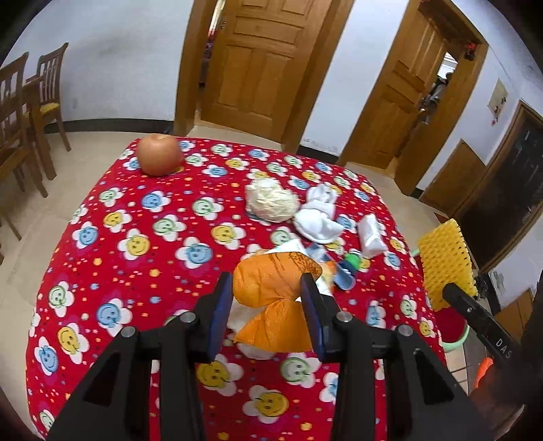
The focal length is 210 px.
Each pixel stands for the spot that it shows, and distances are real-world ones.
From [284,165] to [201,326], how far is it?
1.182 ft

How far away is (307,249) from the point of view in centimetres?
25.8

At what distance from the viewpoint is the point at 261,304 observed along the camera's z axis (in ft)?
0.384

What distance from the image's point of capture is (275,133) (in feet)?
5.381

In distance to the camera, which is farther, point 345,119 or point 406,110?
point 406,110

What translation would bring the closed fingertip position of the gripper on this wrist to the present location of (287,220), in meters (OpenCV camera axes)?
(0.027, -0.041, 0.161)

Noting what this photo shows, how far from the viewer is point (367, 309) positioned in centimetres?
22.4

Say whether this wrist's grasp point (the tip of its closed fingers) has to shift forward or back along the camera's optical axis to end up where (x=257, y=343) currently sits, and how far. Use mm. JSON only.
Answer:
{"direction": "back", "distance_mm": 25}

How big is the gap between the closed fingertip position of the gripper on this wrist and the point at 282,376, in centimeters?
10.5

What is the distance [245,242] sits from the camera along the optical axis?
249mm

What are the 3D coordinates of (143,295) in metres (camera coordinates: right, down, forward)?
(-0.123, 0.069, 0.169)

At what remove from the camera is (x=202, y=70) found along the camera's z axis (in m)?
1.397

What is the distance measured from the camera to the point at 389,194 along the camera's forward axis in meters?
1.717

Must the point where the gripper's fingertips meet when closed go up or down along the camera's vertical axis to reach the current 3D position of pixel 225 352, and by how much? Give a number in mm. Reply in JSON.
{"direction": "down", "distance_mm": 80}

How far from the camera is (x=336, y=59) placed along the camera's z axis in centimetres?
99.6

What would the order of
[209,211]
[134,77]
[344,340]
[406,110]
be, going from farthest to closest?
[406,110] → [134,77] → [209,211] → [344,340]

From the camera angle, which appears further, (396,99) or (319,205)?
(396,99)

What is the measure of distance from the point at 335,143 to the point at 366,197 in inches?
50.29

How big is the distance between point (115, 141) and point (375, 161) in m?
2.482

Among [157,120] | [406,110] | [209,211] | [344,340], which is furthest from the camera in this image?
[406,110]

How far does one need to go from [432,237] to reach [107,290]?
1.140 ft

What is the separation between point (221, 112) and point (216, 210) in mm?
1674

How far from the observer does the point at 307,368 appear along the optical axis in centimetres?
16.2

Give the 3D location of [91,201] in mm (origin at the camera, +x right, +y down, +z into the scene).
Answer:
(-248, -32, 213)

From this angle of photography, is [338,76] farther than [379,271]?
Yes

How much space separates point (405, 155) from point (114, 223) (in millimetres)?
2515

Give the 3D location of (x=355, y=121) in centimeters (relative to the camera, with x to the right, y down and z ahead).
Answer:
(65.2, -77.9, 134.1)
